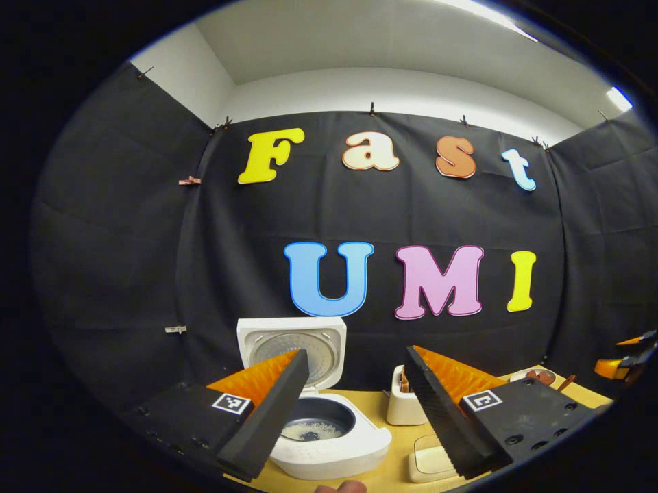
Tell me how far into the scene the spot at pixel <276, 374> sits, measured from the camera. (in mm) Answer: 106
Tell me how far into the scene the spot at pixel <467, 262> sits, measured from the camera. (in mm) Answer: 702
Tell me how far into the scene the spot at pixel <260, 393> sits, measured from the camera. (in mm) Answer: 82
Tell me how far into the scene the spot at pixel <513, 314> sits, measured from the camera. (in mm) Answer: 626
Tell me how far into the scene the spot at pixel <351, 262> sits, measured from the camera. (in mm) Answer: 774
